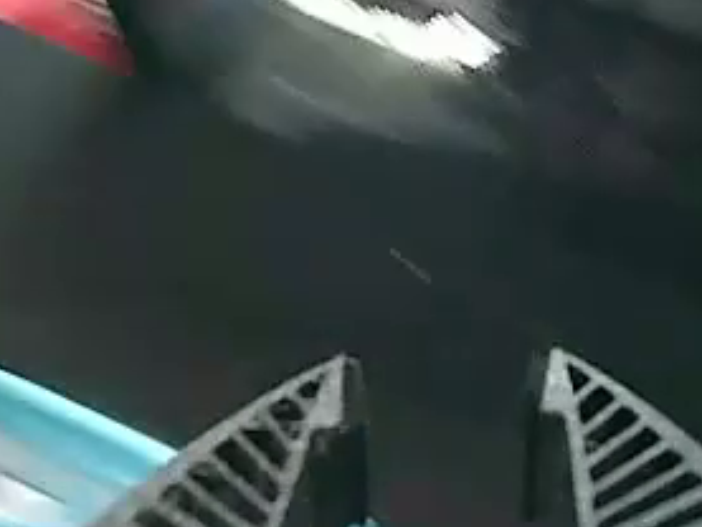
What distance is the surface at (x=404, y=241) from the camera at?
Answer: 0.523 m
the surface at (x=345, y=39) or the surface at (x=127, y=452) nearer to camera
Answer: the surface at (x=127, y=452)
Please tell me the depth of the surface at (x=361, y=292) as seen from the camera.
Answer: 0.499 m
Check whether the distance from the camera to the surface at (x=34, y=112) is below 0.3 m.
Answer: no
